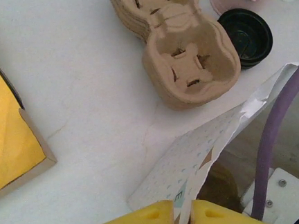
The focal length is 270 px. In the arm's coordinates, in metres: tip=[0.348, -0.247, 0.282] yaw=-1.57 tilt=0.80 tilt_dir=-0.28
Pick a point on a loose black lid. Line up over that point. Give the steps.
Loose black lid: pixel (247, 33)
Where the gripper would land: (181, 214)
Error right in the image ~ 0.173 m
Error up in the image ~ 0.248 m
Image right, in the arm's axes = (cos(yaw), sin(yaw)) = (cos(-1.57), sin(-1.57)) = (0.001, -1.000)
Image up, in the arm's axes = (-sin(yaw), cos(yaw)) = (1.000, 0.001)
Move = error right * image right + error up * image up = 0.173 * (0.001, -1.000) + 0.248 * (1.000, 0.001) = (0.248, -0.173) m
Target = tip + move = (0.348, -0.247) + (0.248, -0.173) = (0.596, -0.420) m
Length of the move = sqrt(0.248**2 + (-0.173)**2) = 0.302 m
Lined up before the move (within 0.02 m)? 0.302 >= 0.02, so no
